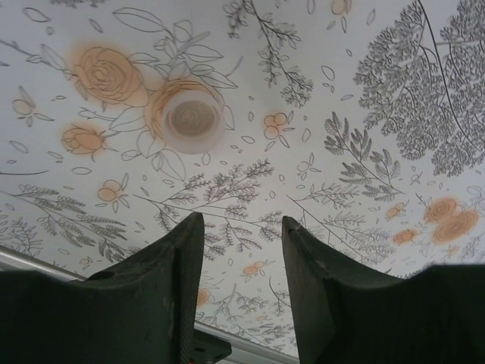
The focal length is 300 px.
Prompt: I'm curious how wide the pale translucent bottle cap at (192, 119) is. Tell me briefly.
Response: Something like 3.5 centimetres.

